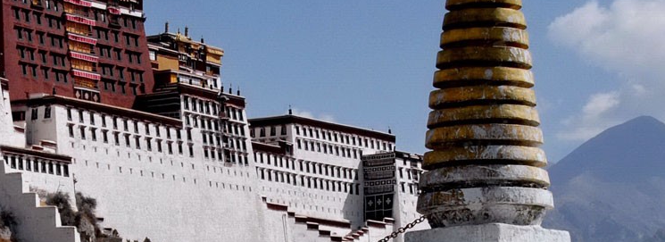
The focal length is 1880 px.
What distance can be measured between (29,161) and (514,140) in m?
54.2

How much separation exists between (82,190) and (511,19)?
2214 inches

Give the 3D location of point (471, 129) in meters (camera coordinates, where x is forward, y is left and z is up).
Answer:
(18.49, -1.35, -0.09)

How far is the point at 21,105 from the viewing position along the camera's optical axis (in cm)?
7583

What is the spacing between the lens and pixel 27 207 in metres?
67.6

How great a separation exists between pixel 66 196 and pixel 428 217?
54714mm

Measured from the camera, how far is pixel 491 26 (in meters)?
18.8

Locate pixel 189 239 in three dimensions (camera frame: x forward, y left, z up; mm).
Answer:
(78472, 5946, -4954)

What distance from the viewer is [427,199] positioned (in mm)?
18709

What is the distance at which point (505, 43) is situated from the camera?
61.8ft

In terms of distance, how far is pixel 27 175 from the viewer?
231ft

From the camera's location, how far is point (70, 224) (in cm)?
7063

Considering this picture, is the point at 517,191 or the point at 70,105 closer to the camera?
the point at 517,191

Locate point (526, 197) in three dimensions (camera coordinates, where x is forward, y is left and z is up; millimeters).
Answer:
(18356, -1858, -737)

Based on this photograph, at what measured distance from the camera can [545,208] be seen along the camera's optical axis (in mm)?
18642

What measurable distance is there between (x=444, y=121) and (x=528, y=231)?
1.39m

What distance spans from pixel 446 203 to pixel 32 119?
5814cm

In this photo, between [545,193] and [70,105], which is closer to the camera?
[545,193]

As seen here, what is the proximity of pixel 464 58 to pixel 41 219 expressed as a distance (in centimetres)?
4981

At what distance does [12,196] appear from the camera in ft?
223

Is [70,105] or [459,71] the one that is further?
[70,105]
